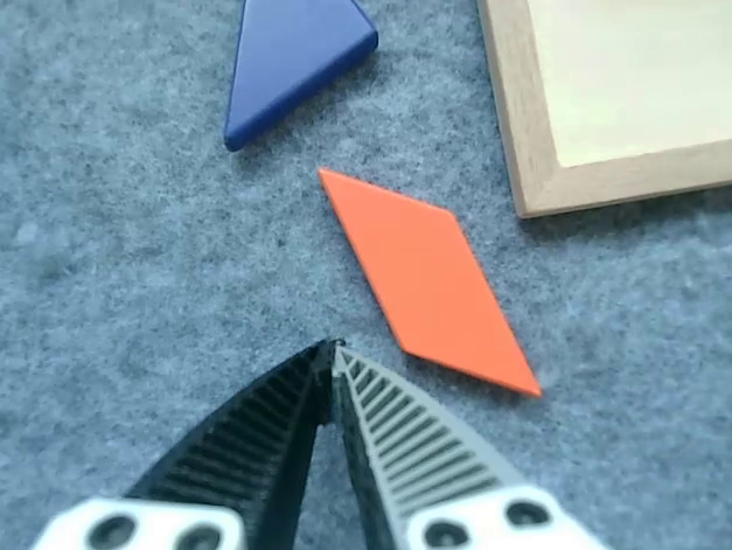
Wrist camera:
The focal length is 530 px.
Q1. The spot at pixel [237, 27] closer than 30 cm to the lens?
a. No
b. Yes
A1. b.

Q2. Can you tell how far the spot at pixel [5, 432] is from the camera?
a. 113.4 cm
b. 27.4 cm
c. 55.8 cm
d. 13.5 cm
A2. d.

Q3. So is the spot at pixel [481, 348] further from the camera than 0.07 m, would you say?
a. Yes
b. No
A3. a.

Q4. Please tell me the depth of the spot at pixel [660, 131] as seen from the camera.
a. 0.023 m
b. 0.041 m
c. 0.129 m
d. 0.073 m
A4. c.

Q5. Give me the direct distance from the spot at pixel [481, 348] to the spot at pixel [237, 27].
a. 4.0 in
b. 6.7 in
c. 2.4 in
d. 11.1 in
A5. a.

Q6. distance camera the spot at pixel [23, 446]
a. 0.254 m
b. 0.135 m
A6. b.

